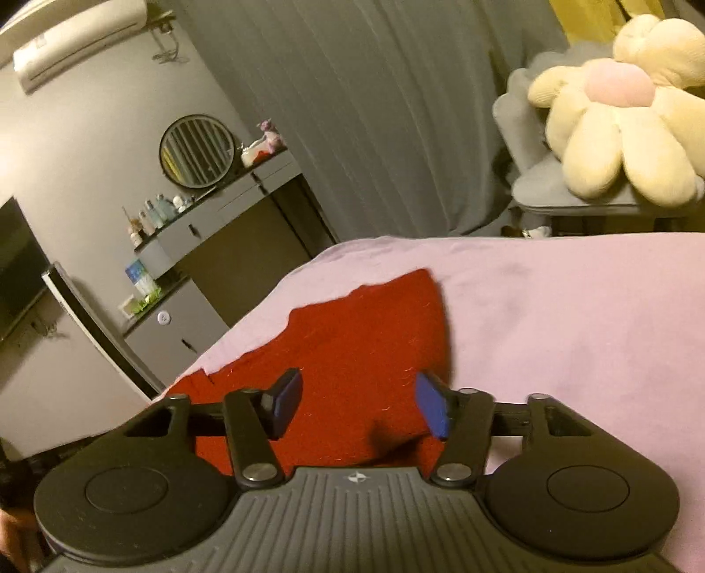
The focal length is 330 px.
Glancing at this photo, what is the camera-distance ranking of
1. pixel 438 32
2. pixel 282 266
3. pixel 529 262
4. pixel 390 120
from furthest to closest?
pixel 282 266
pixel 390 120
pixel 438 32
pixel 529 262

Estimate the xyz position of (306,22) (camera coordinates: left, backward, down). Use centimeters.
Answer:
(19.1, -90.4, -102.5)

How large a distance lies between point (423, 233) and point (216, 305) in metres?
1.130

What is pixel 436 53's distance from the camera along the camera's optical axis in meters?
0.764

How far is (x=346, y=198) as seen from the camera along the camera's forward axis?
1.476 metres

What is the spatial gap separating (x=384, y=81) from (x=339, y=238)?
0.901 metres

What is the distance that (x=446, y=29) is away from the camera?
694 mm

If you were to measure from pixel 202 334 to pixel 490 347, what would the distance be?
1312 mm

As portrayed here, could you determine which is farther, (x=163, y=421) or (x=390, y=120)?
(x=390, y=120)

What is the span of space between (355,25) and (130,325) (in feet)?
4.682

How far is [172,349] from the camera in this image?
1.215 m

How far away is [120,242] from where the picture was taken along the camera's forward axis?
1308 millimetres

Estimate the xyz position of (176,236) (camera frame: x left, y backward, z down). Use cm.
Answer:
(75.5, -120.9, -25.4)

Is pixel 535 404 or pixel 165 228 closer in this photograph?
pixel 535 404

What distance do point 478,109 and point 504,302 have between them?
806 millimetres

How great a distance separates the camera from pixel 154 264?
3.948ft

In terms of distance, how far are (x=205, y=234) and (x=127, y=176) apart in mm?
618

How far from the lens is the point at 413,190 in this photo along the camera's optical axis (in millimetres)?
1189

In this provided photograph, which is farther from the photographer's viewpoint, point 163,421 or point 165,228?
point 165,228

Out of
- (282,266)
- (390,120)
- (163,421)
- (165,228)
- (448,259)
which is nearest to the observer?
(163,421)

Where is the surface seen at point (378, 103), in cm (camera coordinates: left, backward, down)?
(-6.9, -101.2, -67.8)

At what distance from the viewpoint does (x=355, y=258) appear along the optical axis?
0.510 metres

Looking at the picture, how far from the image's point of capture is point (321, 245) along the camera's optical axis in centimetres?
195.1
